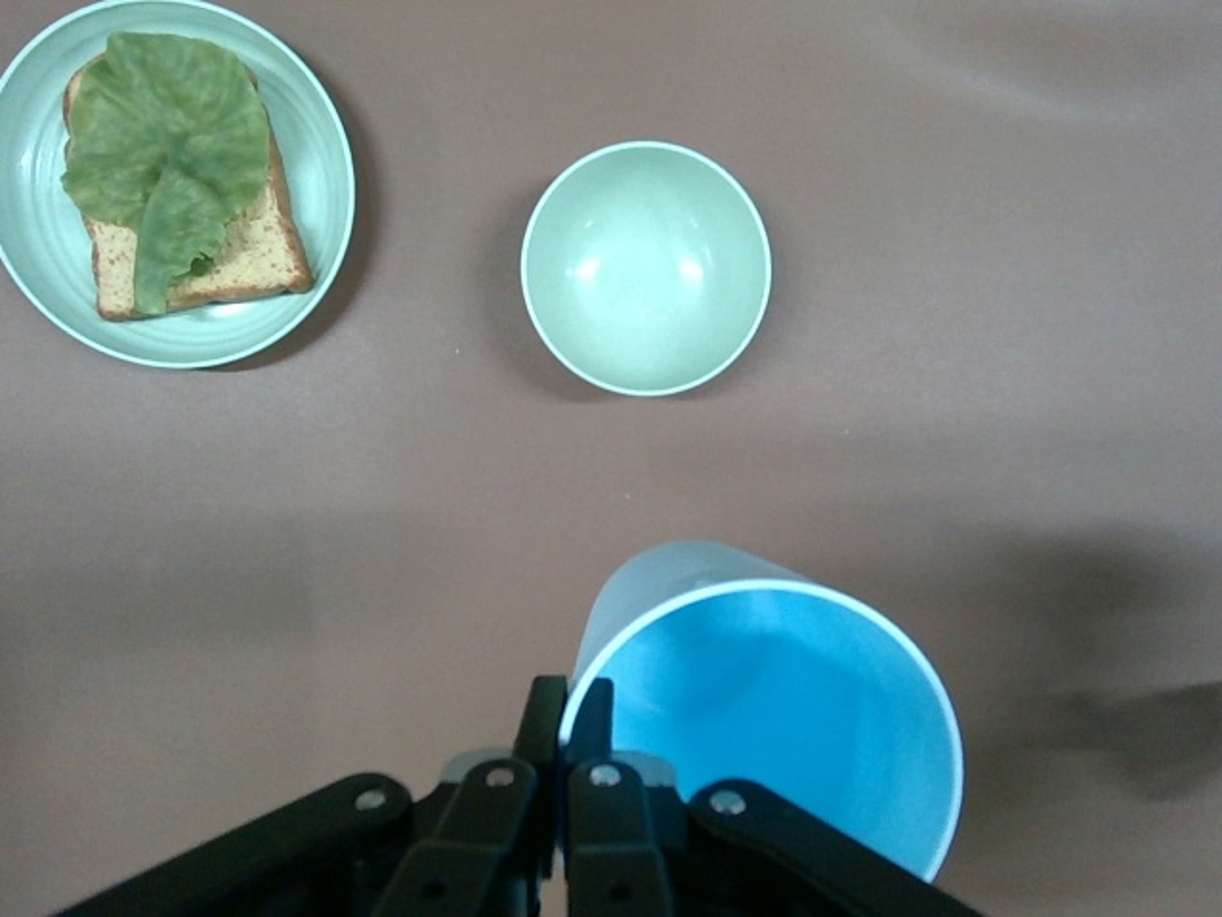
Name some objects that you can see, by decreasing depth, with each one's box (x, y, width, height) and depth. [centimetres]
- mint green bowl: [521, 141, 250, 254]; 44.2 cm
- mint green plate: [0, 0, 355, 369]; 41.4 cm
- bread slice: [63, 67, 250, 254]; 41.1 cm
- green lettuce leaf: [63, 32, 206, 283]; 39.7 cm

